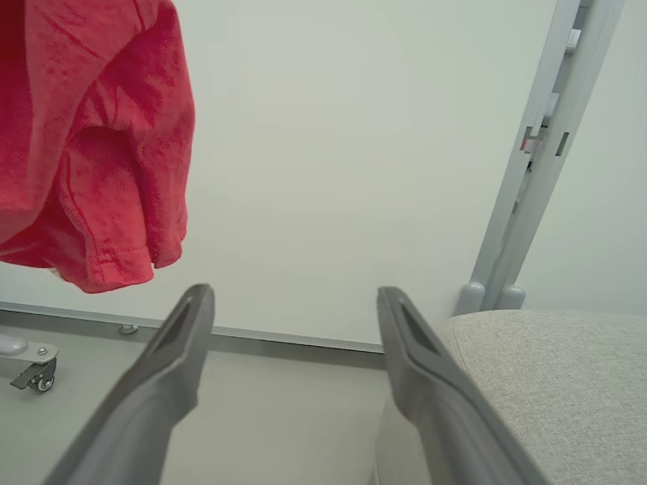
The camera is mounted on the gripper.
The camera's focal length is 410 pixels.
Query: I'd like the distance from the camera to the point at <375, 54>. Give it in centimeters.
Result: I'd estimate 60 cm.
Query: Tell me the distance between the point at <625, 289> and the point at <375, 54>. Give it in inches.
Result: Just about 23 in.
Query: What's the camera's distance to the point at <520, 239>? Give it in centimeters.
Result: It's 72 cm away.
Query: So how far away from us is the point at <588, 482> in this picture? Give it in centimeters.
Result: Depth: 27 cm.
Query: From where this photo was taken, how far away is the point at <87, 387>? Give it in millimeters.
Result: Somewhere near 705 mm.
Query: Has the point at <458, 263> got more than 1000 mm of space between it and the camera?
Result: no
